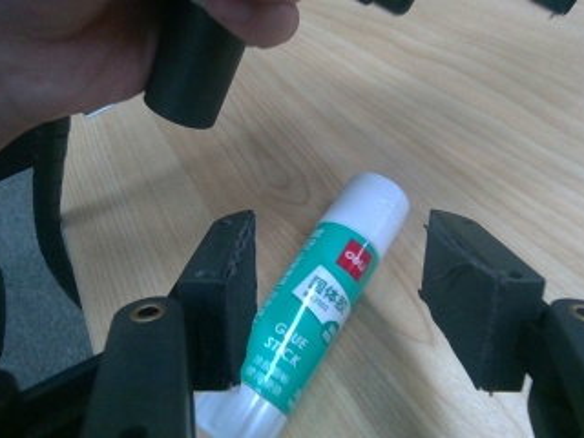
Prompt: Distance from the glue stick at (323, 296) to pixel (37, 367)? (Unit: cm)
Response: 97.9

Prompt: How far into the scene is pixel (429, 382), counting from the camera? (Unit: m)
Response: 0.117

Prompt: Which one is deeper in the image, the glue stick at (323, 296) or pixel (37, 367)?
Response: pixel (37, 367)

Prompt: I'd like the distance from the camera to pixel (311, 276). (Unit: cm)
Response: 11.9

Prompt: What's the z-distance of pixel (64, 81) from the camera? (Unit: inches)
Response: 4.3

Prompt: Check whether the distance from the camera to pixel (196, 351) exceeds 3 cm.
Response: Yes.

